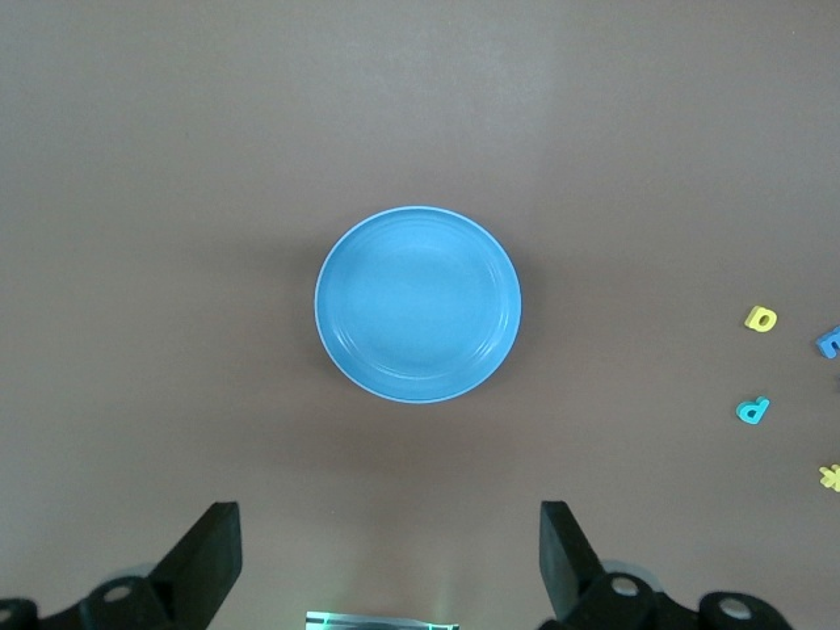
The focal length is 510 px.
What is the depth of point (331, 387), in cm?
53.9
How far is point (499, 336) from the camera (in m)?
0.507
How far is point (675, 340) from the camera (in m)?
0.527
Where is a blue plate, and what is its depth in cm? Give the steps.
Position in the image: (418, 301)
Edges: (315, 304), (520, 304)
Apparent size = 520 - 315 = 205 px
Physical size ~ 19.7 cm
Depth = focal length * physical size / apparent size = 510 * 19.7 / 205 = 49.0 cm
